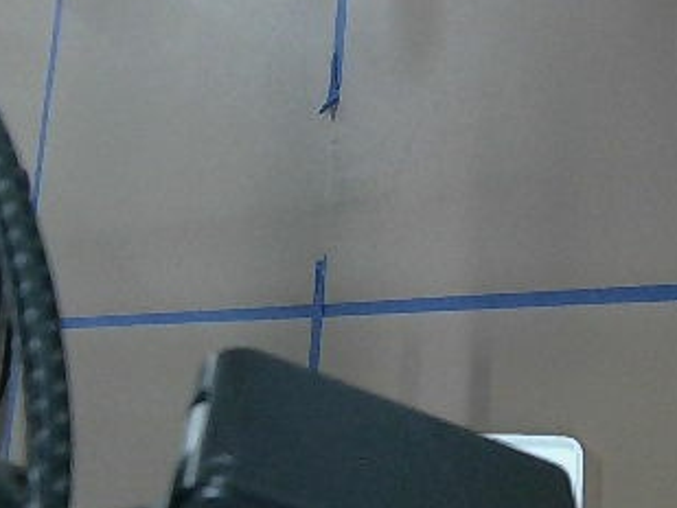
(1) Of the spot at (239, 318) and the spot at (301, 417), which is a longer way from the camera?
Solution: the spot at (239, 318)
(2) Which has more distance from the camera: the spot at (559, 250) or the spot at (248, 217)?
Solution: the spot at (248, 217)
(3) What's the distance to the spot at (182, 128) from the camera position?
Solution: about 36.3 inches
